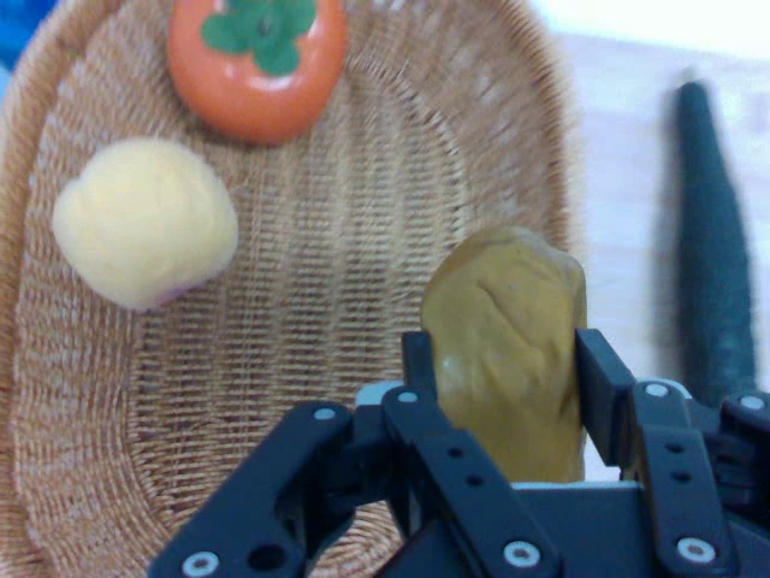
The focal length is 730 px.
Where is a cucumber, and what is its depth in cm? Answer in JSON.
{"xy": [712, 241], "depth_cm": 35.0}
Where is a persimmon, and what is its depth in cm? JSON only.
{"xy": [256, 60], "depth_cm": 33.6}
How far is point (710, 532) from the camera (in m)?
0.096
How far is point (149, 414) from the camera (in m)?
0.364
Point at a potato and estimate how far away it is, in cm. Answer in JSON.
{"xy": [513, 349], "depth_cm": 18.4}
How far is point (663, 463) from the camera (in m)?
0.114
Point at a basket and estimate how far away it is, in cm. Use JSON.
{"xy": [300, 241], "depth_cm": 37.9}
